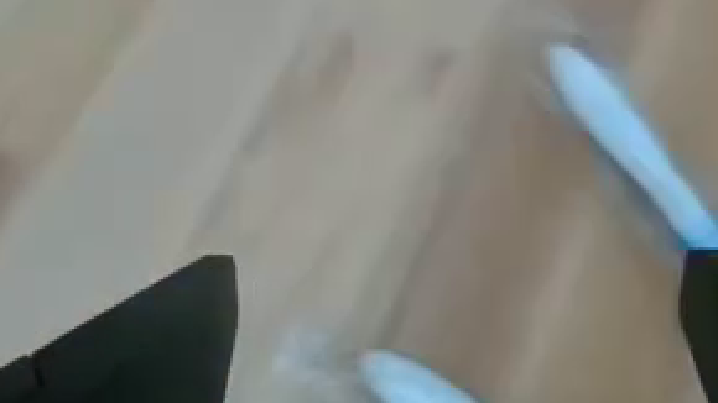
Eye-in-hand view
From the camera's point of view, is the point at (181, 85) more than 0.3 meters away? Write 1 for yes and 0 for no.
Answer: 0
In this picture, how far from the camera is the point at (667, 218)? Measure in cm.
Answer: 20.2 centimeters
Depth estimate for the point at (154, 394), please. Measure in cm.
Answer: 8.1 centimeters
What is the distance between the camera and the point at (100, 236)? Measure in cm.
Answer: 20.6 centimeters
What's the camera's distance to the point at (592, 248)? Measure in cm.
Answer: 20.6 centimeters
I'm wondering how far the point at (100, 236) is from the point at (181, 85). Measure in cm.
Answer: 4.5 centimeters
